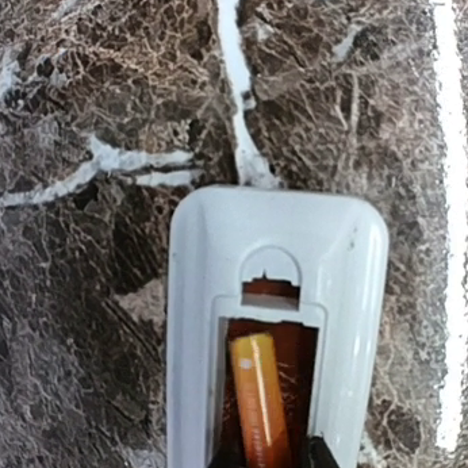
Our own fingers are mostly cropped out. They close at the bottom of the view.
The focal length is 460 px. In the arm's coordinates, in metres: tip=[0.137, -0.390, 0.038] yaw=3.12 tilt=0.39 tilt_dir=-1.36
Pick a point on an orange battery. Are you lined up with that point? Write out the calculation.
Orange battery: at (253, 357)
Spot straight below the gripper: (281, 408)
Error right in the picture ~ -0.004 m
Error up in the picture ~ 0.026 m
Picture right, in the arm's axes = (cos(yaw), sin(yaw)) = (cos(3.12), sin(3.12)) = (-1.000, 0.022)
Picture up, in the arm's axes = (-sin(yaw), cos(yaw)) = (-0.022, -1.000)
Move = error right * picture right + error up * picture up = -0.004 * (-1.000, 0.022) + 0.026 * (-0.022, -1.000) = (0.003, -0.026) m
Goal = tip + move = (0.137, -0.390) + (0.003, -0.026) = (0.140, -0.416) m
Distance to move = sqrt(0.003**2 + (-0.026)**2) = 0.026 m
Lined up (within 0.02 m)? 0.026 >= 0.02, so no
